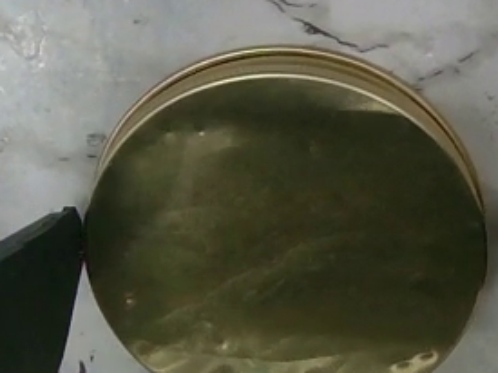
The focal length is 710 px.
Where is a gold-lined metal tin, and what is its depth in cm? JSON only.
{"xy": [287, 241], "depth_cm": 14.4}
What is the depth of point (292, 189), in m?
0.139
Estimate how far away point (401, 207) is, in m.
0.140
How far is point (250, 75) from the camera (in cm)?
13.2
